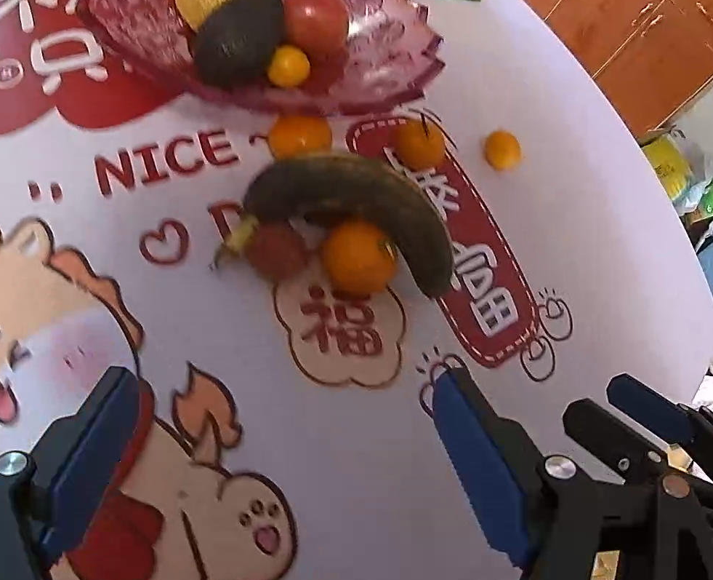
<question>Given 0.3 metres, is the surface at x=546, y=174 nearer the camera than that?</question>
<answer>No</answer>
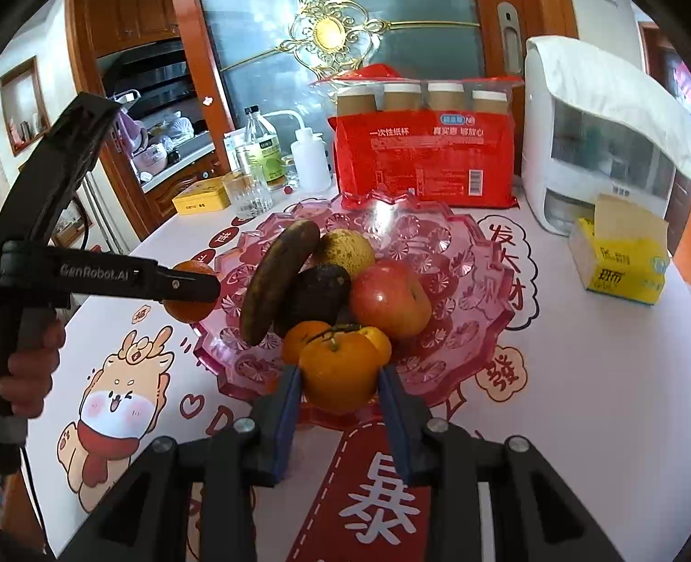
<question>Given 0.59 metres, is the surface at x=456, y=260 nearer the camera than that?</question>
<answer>Yes</answer>
